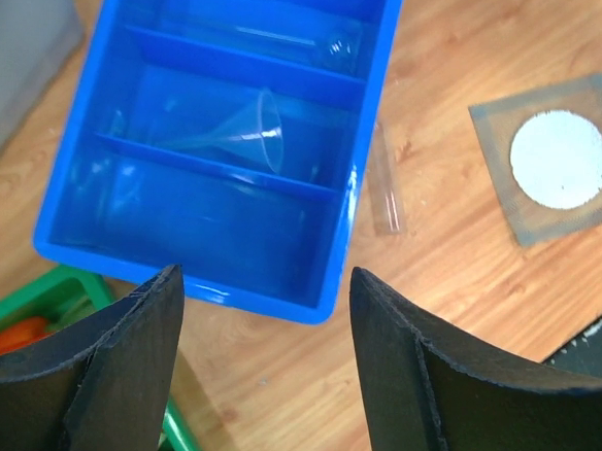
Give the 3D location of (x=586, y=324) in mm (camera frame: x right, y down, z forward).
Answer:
(234, 82, 382)

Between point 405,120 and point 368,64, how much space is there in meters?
0.086

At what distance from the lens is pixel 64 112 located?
0.366 m

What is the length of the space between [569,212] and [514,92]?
113 mm

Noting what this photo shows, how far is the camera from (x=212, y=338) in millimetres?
358

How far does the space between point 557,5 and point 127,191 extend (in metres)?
0.409

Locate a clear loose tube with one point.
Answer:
[386, 181]

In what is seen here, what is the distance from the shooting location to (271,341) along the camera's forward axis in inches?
14.23

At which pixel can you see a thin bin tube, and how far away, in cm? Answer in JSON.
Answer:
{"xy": [277, 41], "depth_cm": 37.8}

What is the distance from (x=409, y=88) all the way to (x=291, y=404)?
28.3 cm

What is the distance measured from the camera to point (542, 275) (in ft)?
1.257

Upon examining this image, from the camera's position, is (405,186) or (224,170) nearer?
(224,170)

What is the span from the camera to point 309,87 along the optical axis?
350 mm

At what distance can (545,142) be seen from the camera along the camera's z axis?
393mm

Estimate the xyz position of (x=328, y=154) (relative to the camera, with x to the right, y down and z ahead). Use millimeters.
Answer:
(22, -59, 374)

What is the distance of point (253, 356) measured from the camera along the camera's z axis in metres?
0.359

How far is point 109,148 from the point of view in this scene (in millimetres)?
333

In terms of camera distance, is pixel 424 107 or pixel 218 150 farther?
pixel 424 107

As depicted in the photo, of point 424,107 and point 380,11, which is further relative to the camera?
point 424,107
